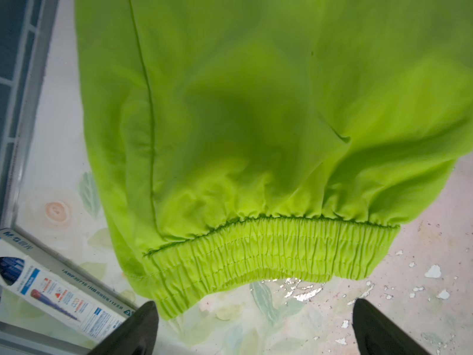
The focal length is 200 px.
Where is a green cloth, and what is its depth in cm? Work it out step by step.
Position in the image: (282, 123)
Edges: (89, 158), (456, 158)
Size in the image = 456 - 89 = 367 px
Actual size ~ 28.2 cm
Depth = focal length * actual size / size in the image = 200 * 28.2 / 367 = 15.4 cm
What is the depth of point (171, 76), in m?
0.151
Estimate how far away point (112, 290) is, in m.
0.239
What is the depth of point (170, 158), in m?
0.148
